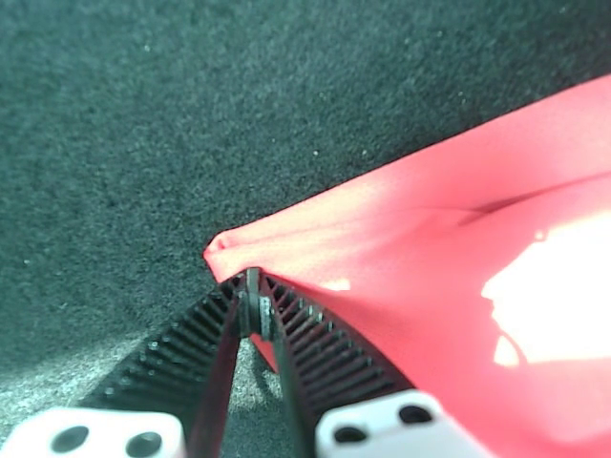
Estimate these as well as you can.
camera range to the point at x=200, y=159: 0.106 m
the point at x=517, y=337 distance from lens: 0.130 m
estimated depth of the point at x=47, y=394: 0.144 m
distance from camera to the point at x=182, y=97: 0.099 m
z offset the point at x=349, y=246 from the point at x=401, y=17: 0.025 m
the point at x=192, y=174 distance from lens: 0.108 m
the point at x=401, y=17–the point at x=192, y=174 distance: 0.059 m
